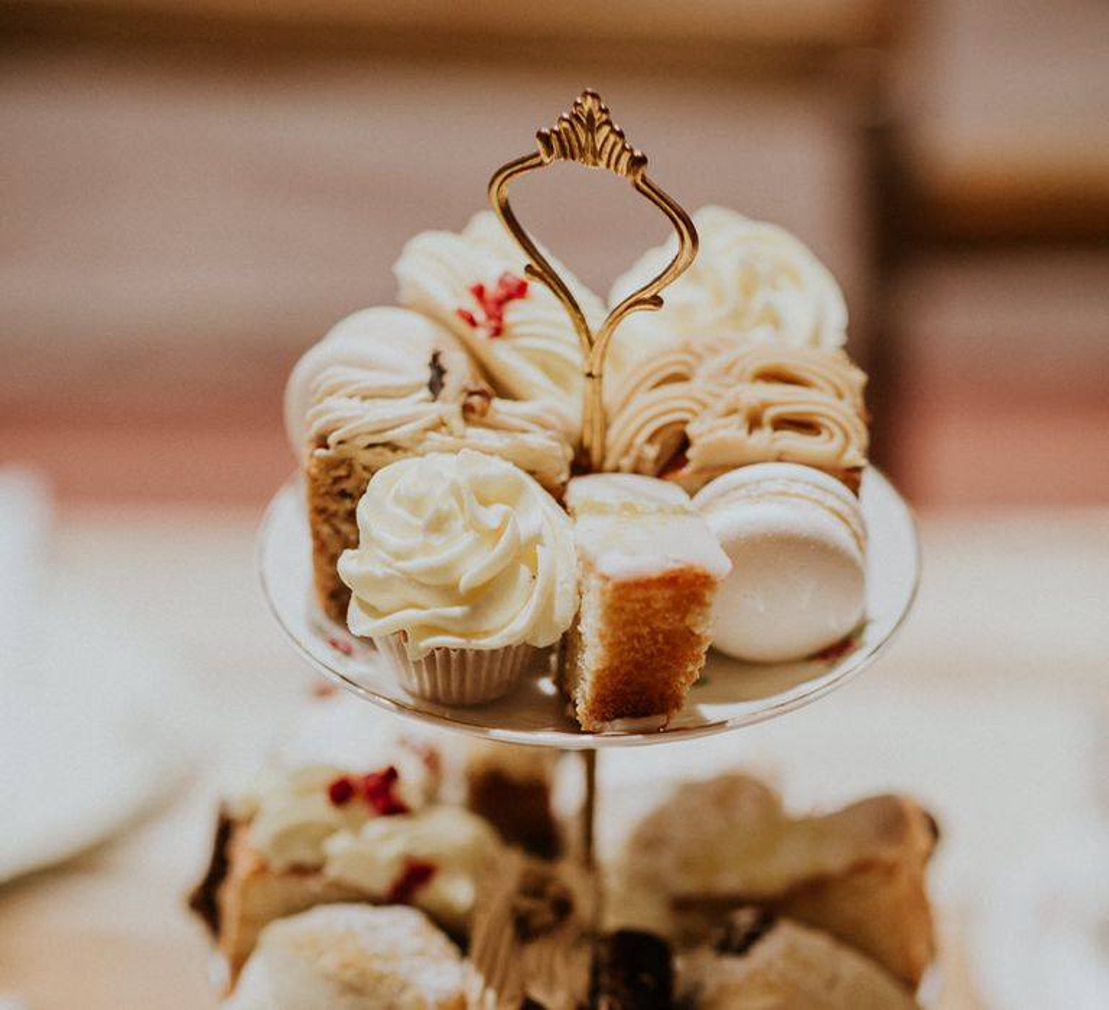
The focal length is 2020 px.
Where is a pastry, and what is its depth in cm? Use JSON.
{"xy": [787, 869], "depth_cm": 53.3}
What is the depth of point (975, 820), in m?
0.62
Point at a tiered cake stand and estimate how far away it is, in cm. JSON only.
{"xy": [540, 691], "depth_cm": 46.1}
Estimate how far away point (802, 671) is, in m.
0.46
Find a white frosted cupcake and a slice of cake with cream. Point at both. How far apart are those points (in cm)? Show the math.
White frosted cupcake: pixel (461, 574), depth ≈ 43.1 cm
Slice of cake with cream: pixel (637, 600), depth ≈ 42.5 cm
Offset in the image plane ≈ 3.8 cm
Depth offset = 43.1 - 42.5 = 0.6 cm
Distance = √(offset in the image plane² + depth offset²) = √(3.8² + 0.6²) = 3.8 cm
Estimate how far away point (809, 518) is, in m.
0.45
